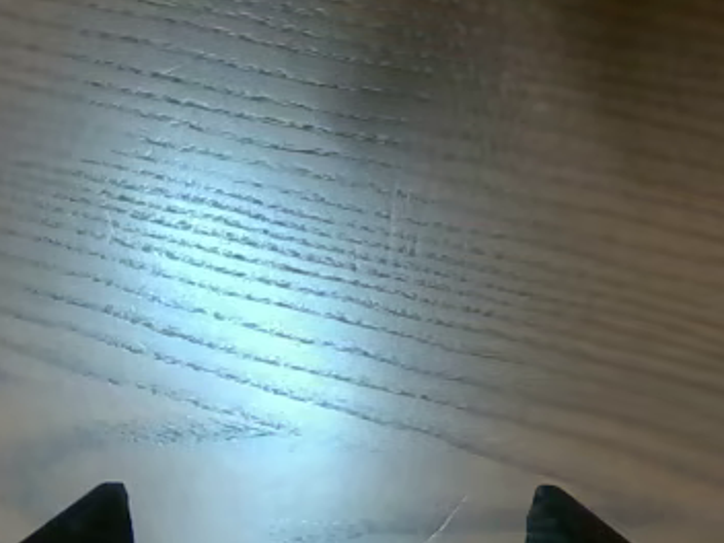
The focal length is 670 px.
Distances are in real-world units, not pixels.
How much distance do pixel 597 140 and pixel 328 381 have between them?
8.9cm

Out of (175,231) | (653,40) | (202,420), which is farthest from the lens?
(202,420)

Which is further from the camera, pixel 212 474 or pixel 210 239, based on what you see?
pixel 212 474

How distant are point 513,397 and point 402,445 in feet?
0.111

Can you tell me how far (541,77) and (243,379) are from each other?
0.346ft

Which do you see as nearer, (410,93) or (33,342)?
(410,93)

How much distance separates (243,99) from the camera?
0.482 ft

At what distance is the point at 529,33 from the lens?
139 millimetres

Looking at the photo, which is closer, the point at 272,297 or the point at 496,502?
the point at 272,297

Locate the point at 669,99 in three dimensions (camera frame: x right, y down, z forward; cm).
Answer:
(6.4, -3.6, 14.4)

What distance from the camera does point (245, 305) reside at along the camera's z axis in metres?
0.170

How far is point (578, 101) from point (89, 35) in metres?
0.106

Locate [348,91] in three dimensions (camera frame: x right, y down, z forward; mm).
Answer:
(-3, -39, 145)

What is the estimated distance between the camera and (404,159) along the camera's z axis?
0.497 ft

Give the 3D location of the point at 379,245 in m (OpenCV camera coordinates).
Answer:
(0.004, -0.006, 0.161)

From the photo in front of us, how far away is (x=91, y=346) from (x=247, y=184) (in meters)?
0.066

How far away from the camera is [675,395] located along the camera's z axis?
0.576 ft

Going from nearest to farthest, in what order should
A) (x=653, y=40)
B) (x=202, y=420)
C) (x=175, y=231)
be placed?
(x=653, y=40), (x=175, y=231), (x=202, y=420)

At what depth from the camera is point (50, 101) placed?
0.149 metres

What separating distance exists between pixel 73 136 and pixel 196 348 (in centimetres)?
6.1

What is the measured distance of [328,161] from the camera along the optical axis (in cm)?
15.2

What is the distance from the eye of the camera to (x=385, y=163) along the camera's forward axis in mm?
152

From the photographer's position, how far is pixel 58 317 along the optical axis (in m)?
0.174
